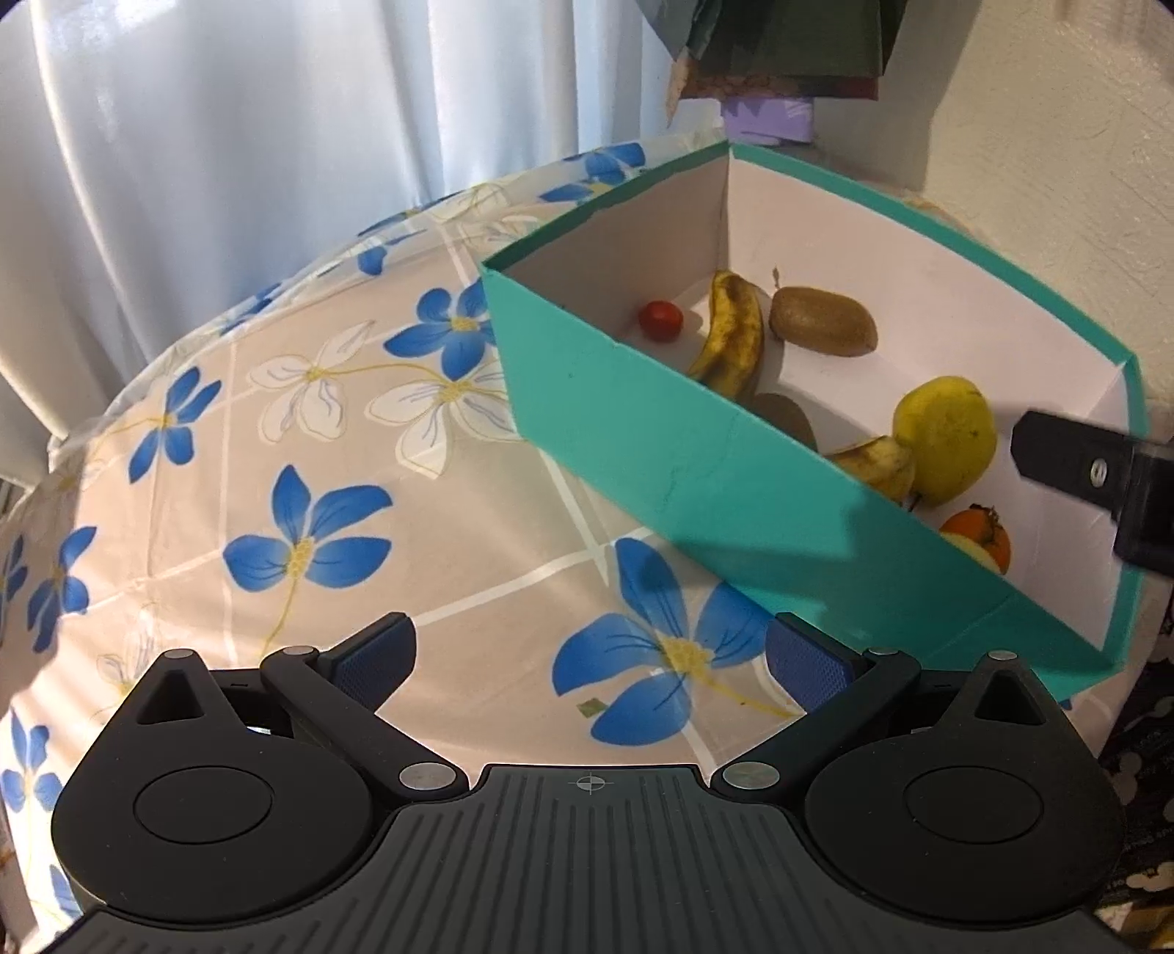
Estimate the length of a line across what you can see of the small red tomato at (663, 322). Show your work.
Actual size ≈ 2.9 cm
Endpoints: (637, 322), (684, 322)
Size in the image = 684 − 637 = 47 px
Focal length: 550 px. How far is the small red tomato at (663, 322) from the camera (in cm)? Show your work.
Distance = focal length × actual size ÷ size in the image = 550 × 2.9 ÷ 47 = 33.9 cm
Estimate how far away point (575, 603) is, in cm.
24.8
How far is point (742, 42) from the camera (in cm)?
30.6
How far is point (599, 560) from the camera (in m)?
0.26
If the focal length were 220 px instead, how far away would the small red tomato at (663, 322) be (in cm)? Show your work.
Distance = focal length × actual size ÷ size in the image = 220 × 2.9 ÷ 47 = 13.6 cm
